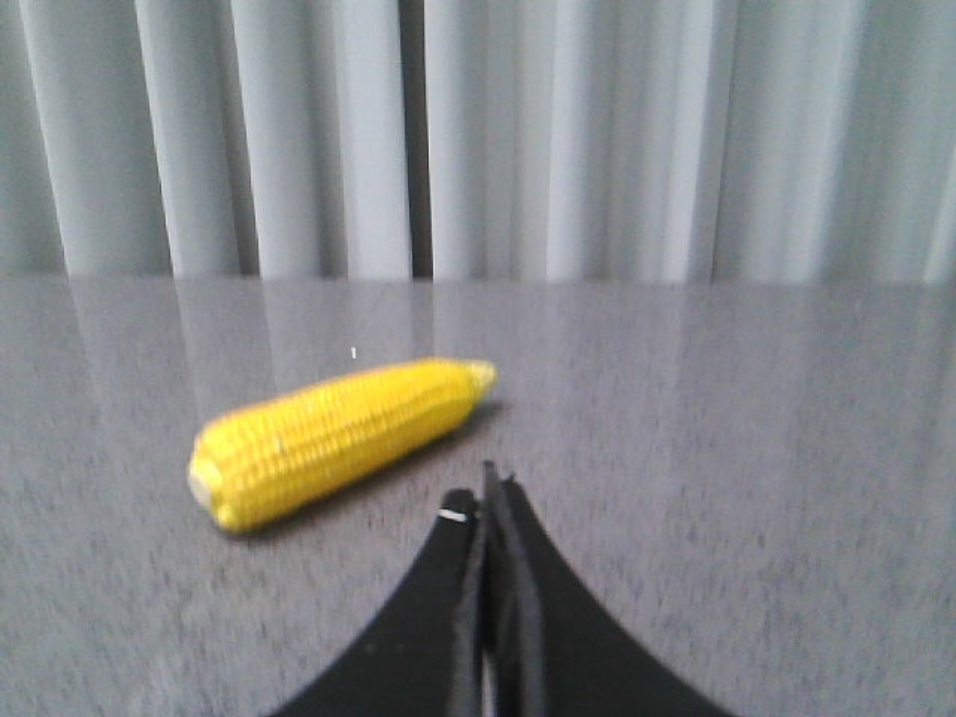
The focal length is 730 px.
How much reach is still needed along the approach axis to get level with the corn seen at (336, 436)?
20.6 centimeters.

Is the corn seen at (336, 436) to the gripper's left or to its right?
Left.

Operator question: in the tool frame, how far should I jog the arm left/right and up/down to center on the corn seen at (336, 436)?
Left: 6.8 centimeters, down: 9.1 centimeters.

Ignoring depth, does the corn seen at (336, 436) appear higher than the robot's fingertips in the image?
Yes.

